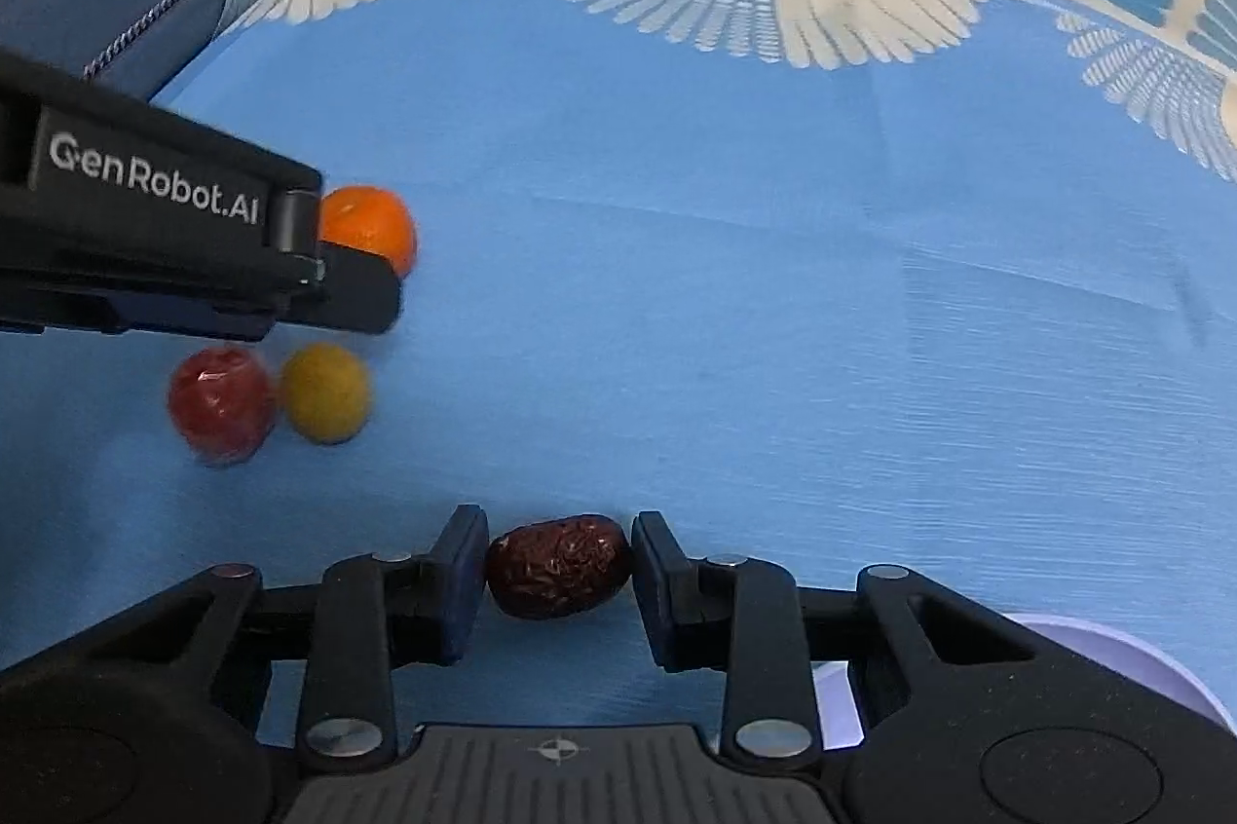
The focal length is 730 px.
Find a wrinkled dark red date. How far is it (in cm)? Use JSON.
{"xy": [564, 566], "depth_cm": 13.2}
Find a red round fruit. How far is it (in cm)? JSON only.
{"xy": [217, 394], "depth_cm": 18.3}
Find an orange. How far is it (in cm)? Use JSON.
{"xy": [369, 219], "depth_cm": 21.6}
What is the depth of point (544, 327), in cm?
22.1
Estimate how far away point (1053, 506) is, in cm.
17.7
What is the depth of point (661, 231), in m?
0.243
